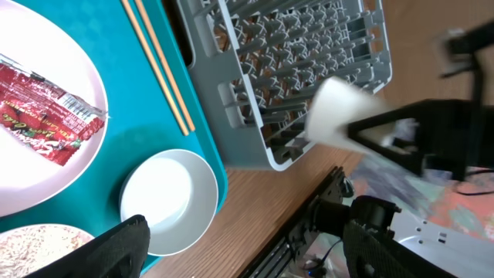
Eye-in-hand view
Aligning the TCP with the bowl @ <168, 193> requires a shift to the left.
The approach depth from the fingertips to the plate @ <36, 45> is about 17.8 cm.
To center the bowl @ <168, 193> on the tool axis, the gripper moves 10.3 cm to the left and 13.5 cm down.
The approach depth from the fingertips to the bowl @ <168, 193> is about 19.1 cm.
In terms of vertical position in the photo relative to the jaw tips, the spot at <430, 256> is further down.
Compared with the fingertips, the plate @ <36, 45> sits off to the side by 19.8 cm to the left.
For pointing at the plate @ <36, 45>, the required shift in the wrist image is up.
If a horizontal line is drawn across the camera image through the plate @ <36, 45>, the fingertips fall below it.
